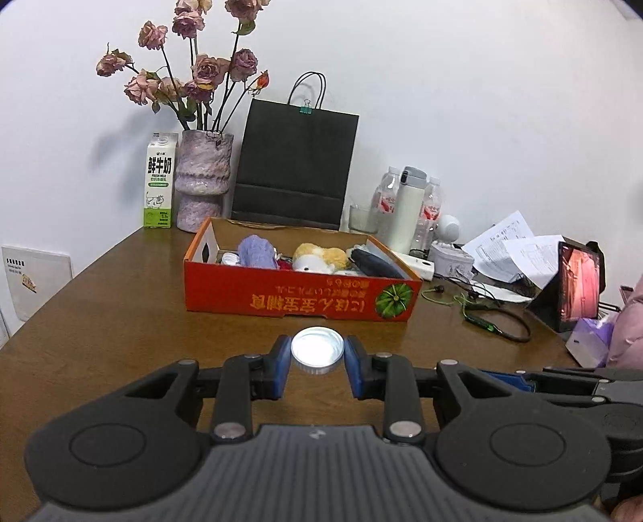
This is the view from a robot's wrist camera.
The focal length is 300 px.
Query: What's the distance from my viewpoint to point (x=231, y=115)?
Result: Somewhere near 659 millimeters.
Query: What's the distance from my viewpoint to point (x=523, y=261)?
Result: Somewhere near 665 millimeters.
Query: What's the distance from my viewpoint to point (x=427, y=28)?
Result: Somewhere near 619 millimeters.
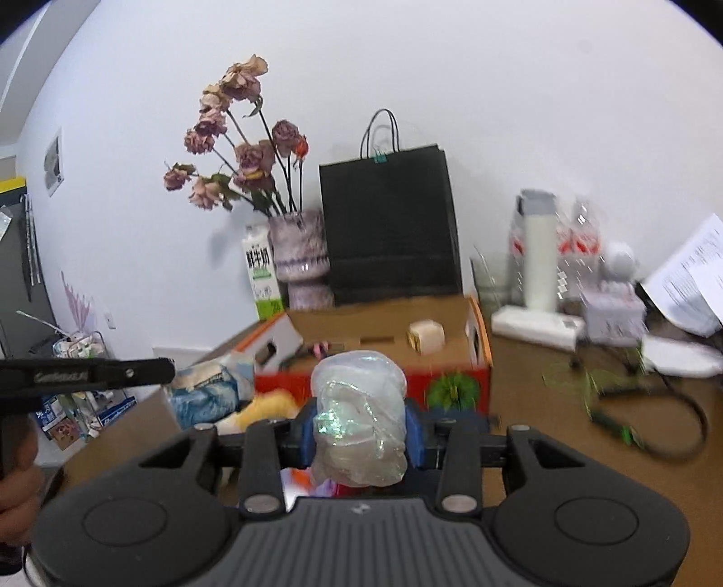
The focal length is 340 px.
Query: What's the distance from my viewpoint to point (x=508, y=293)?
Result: Somewhere near 590 millimeters.
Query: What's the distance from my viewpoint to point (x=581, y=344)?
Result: Somewhere near 435 millimeters.
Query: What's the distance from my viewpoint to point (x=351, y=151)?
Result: Somewhere near 675 millimeters.
